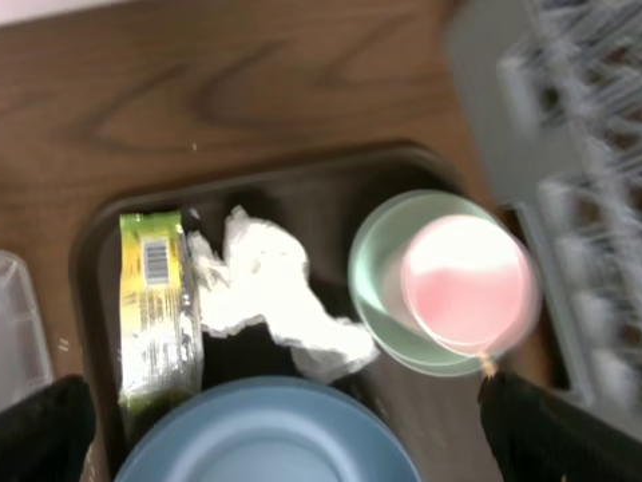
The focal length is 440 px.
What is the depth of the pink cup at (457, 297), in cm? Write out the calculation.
Real size ≈ 7.7 cm
Edges: (424, 331), (515, 240)
Size in the image = √((515 - 424)² + (331 - 240)²) = 129 px
Distance from the camera = focal length · real size / size in the image = 440 · 7.7 / 129 = 26.3 cm
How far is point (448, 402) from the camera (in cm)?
32.7
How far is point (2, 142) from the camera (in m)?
0.328
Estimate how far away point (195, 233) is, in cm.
30.7
